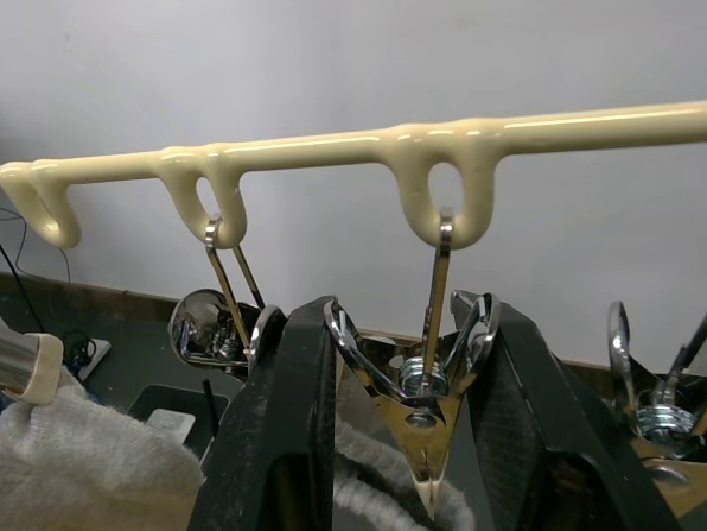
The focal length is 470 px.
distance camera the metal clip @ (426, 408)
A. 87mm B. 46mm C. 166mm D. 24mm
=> A. 87mm
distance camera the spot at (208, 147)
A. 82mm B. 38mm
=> A. 82mm
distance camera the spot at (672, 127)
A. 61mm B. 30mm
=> A. 61mm
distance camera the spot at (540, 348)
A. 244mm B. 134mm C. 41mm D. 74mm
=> D. 74mm
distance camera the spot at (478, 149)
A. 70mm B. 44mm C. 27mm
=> A. 70mm
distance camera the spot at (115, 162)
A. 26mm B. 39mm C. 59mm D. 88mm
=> D. 88mm
